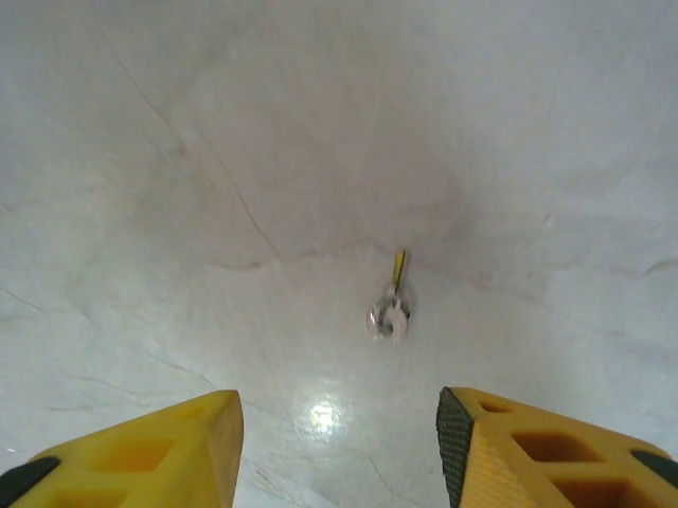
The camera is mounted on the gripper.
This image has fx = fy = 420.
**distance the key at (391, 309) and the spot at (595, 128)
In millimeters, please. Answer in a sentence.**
A string stretched from the key at (391, 309) to the spot at (595, 128) would measure 89 millimeters.

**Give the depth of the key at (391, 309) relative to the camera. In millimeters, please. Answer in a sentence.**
The key at (391, 309) appears at a camera distance of 154 millimeters.

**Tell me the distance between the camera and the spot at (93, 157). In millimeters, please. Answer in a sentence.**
The image puts the spot at (93, 157) at a depth of 178 millimeters.

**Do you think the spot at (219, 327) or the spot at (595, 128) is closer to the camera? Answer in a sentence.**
Between the spot at (219, 327) and the spot at (595, 128), the one that comes first in depth is the spot at (595, 128).

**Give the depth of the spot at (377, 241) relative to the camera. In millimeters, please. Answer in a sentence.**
The camera's distance to the spot at (377, 241) comes out to 152 millimeters.

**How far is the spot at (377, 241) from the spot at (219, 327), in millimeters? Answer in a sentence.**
Going straight from the spot at (377, 241) to the spot at (219, 327) covers 76 millimeters.

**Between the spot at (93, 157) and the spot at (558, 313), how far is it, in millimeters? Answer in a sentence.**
The direct distance between the spot at (558, 313) and the spot at (93, 157) works out to 193 millimeters.

